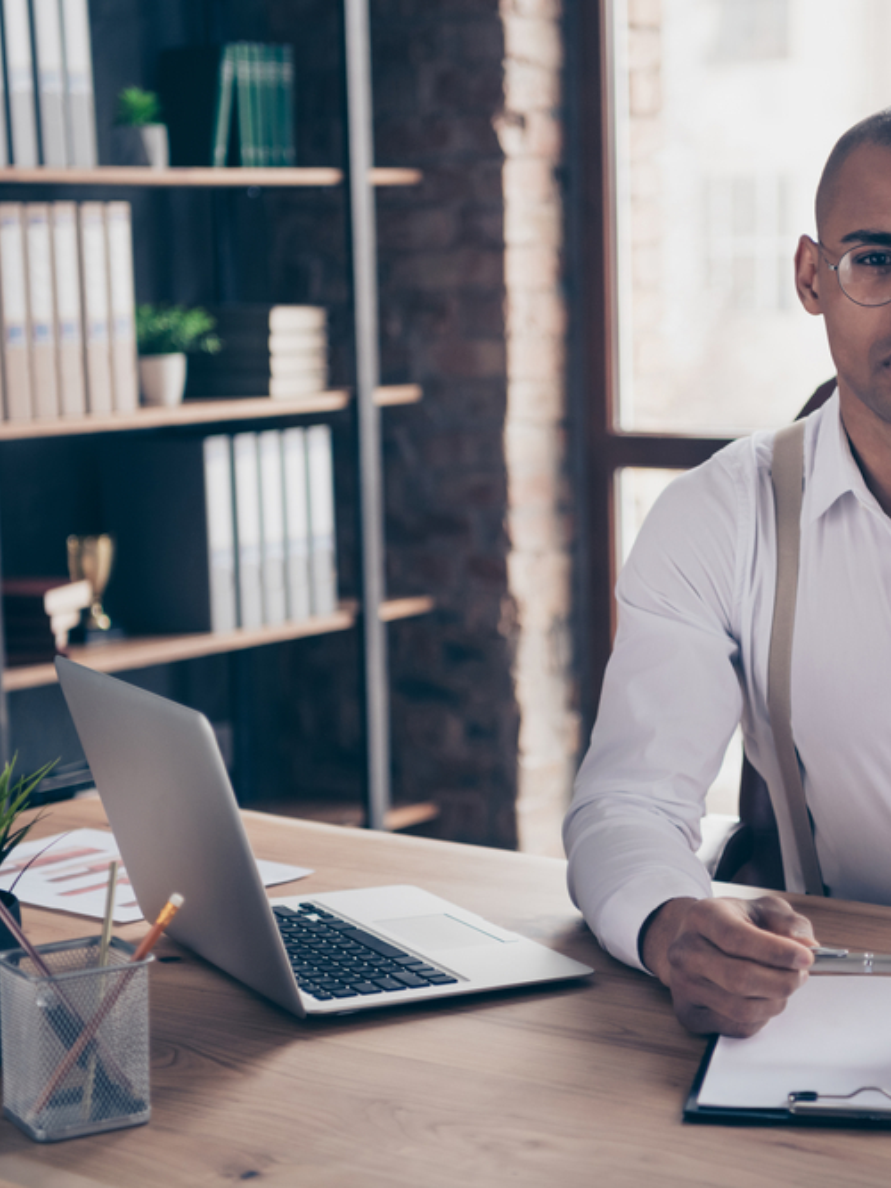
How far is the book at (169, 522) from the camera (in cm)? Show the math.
Endpoints: (165, 437), (173, 633)
Actual size ≈ 33.4 cm
Size in pixels = √((173 - 165)² + (633 - 437)²) = 196 px
Focal length ≈ 1730 px
Distance = focal length × actual size / size in pixels = 1730 × 33.4 / 196 = 294.8 cm
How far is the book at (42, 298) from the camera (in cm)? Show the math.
Endpoints: (35, 203), (48, 418)
Actual size ≈ 32.6 cm
Size in pixels = √((48 - 35)² + (418 - 203)²) = 215 px
Distance = focal length × actual size / size in pixels = 1730 × 32.6 / 215 = 262.3 cm
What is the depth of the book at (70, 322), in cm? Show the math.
Endpoints: (64, 202), (73, 416)
Actual size ≈ 33.1 cm
Size in pixels = √((73 - 64)² + (416 - 202)²) = 214 px
Distance = focal length × actual size / size in pixels = 1730 × 33.1 / 214 = 267.6 cm
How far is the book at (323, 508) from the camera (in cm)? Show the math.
Endpoints: (318, 425), (324, 614)
Actual size ≈ 34.3 cm
Size in pixels = √((324 - 318)² + (614 - 425)²) = 189 px
Distance = focal length × actual size / size in pixels = 1730 × 34.3 / 189 = 314.0 cm
